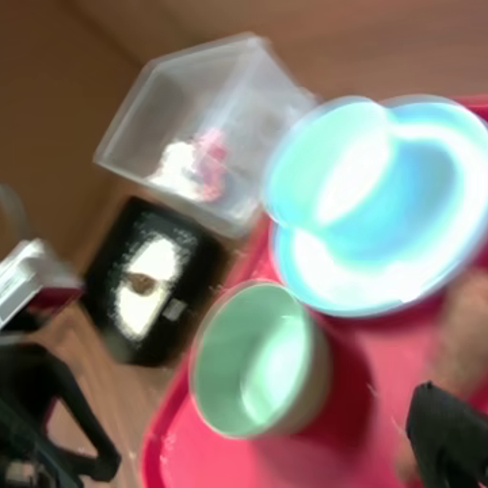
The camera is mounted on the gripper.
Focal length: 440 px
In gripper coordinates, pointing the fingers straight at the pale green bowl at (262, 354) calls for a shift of 2.1 in right and 6.8 in down.
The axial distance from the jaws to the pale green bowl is 9.1 in.
